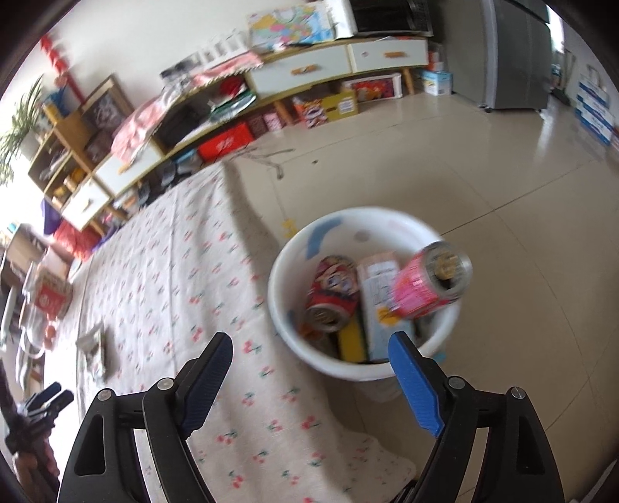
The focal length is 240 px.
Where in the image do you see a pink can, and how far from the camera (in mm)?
(430,281), 164 mm

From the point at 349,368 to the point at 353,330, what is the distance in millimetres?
81

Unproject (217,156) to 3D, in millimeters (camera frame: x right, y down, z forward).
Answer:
(-489, -607, 1070)

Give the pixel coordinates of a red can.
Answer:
(333, 292)

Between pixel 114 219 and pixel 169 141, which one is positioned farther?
pixel 114 219

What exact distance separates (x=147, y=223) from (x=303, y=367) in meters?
0.39

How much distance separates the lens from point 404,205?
640 mm

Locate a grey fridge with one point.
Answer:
(518,54)

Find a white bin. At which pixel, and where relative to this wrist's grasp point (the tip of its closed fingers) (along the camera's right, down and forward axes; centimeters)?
[360, 294], offset (5.4, -1.2, 13.5)

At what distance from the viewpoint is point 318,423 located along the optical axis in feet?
0.54

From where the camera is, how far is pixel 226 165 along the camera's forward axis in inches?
15.81

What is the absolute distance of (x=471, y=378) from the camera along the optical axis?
1.267 feet

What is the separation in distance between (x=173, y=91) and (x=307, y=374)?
122.0 cm

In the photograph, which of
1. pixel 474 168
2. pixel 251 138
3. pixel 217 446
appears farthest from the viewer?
pixel 251 138

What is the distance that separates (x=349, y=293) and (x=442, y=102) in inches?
53.75

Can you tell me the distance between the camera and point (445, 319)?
7.21 inches

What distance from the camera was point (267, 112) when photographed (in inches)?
39.39

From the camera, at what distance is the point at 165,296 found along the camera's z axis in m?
0.26

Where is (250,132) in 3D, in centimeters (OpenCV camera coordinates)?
(-31.2, -71.3, 104.1)

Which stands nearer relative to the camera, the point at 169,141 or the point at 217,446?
the point at 217,446

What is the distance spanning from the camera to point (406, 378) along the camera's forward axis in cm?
8.8
